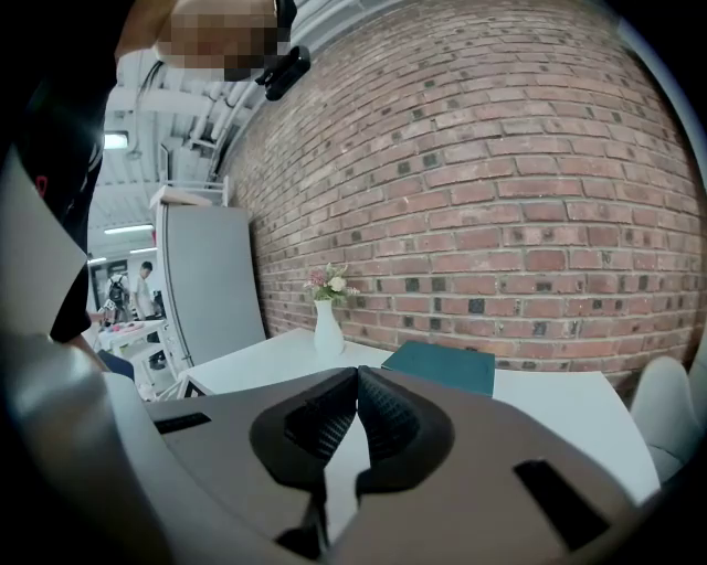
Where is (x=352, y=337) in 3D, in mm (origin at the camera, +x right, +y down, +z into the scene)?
(-9, 225, 675)

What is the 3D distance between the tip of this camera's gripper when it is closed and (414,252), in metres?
0.44

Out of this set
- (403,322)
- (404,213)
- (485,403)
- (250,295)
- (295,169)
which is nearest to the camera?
(485,403)

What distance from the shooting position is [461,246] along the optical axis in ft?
1.31

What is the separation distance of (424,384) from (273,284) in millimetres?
1083

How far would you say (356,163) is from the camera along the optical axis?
53.7 centimetres

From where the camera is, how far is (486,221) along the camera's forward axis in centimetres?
35.1

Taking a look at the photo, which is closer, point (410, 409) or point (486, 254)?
point (410, 409)

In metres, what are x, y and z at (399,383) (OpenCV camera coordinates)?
(0.024, 0.055, 0.082)

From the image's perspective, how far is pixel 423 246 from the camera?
460mm

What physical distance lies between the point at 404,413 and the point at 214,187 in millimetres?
2129

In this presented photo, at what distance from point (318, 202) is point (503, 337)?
812mm

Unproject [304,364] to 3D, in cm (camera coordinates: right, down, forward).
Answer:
(-17.6, 28.3, 53.2)

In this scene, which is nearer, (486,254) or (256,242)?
(486,254)

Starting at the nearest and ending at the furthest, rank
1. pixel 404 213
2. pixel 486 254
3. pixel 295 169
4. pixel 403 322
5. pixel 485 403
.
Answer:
pixel 485 403
pixel 486 254
pixel 404 213
pixel 403 322
pixel 295 169

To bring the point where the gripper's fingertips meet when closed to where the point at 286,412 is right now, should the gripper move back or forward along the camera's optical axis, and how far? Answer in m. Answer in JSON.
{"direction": "back", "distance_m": 0.054}

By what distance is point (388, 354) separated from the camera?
21.53 inches

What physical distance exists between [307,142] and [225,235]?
721mm

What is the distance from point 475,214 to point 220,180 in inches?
108.24

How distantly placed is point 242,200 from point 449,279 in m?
1.59

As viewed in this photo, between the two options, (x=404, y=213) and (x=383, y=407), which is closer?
(x=383, y=407)

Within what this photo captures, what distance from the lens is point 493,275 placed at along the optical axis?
36.2 centimetres

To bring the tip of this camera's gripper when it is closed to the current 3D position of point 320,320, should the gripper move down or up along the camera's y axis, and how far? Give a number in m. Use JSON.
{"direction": "down", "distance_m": 0.078}

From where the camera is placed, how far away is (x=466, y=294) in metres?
0.41

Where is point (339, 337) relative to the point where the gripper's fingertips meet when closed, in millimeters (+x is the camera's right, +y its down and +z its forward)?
(-48, 139, 469)

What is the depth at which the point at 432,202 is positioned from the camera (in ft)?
1.39

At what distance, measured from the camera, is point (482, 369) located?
29.5cm
